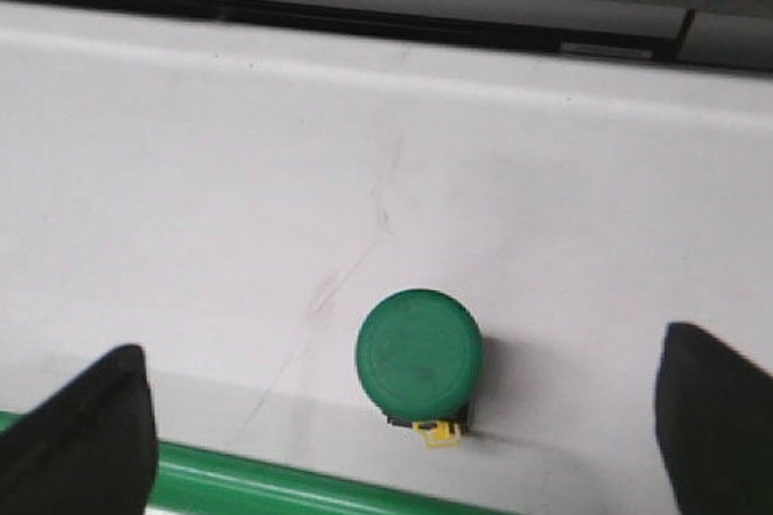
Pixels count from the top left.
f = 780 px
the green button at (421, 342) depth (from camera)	23.1 cm
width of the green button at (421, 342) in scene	3.7 cm
